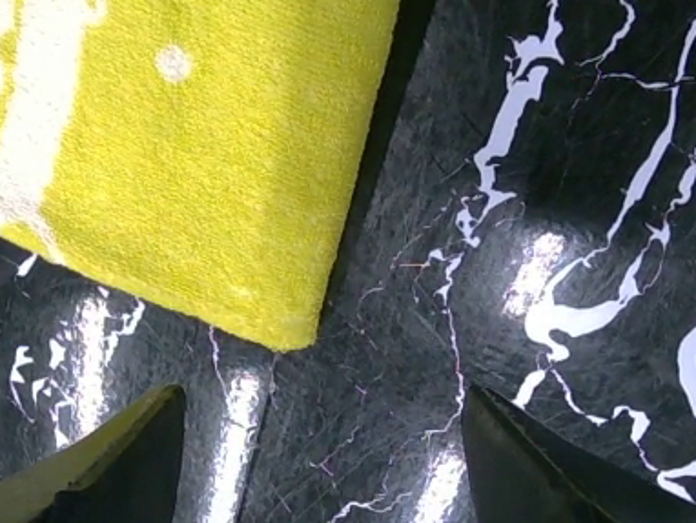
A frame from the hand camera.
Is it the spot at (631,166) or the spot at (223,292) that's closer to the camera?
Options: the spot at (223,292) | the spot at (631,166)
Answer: the spot at (631,166)
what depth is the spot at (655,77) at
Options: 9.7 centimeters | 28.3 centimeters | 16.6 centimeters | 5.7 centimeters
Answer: 16.6 centimeters
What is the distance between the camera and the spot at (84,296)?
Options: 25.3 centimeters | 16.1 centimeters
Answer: 25.3 centimeters
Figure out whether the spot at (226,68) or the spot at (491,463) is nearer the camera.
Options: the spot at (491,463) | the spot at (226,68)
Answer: the spot at (491,463)
